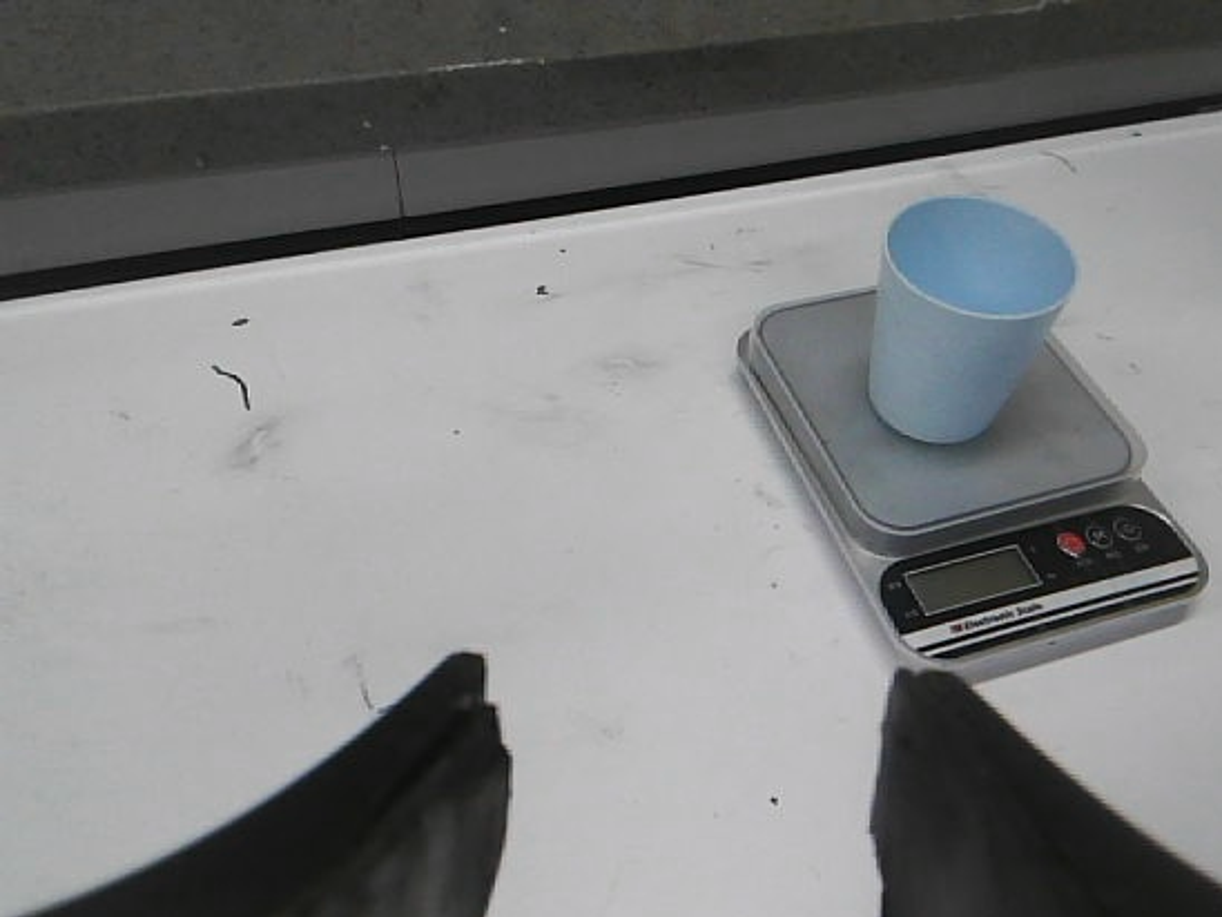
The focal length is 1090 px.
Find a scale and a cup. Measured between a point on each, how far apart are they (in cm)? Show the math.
Scale: pixel (1013, 547), depth ~ 45.8 cm
Cup: pixel (977, 277), depth ~ 45.8 cm
Gap in the image plane ~ 11.4 cm
Depth gap = 45.8 - 45.8 = 0.0 cm
Straight-line distance = sqrt(gap in the image plane**2 + depth gap**2) = sqrt(11.4**2 + 0.0**2) = 11.4 cm
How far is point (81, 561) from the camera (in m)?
0.438
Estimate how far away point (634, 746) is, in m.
0.408
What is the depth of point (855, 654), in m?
0.442
